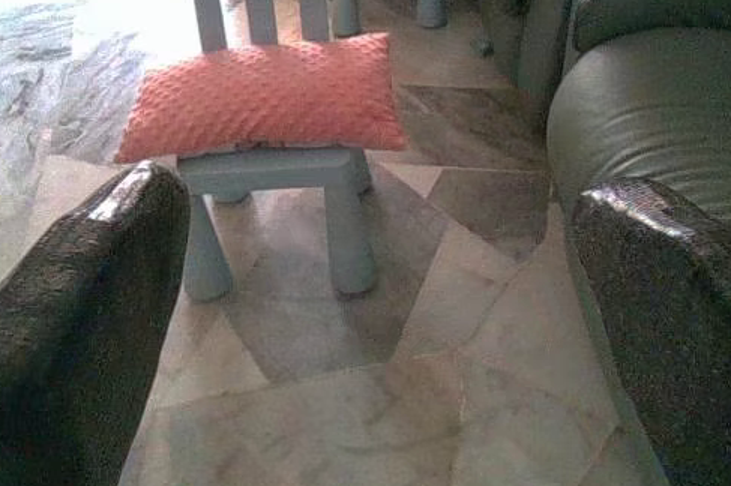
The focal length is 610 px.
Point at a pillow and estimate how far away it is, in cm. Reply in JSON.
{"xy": [305, 92], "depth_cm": 90.0}
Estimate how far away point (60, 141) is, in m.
1.510
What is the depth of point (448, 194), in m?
1.256
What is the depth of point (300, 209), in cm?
125.6
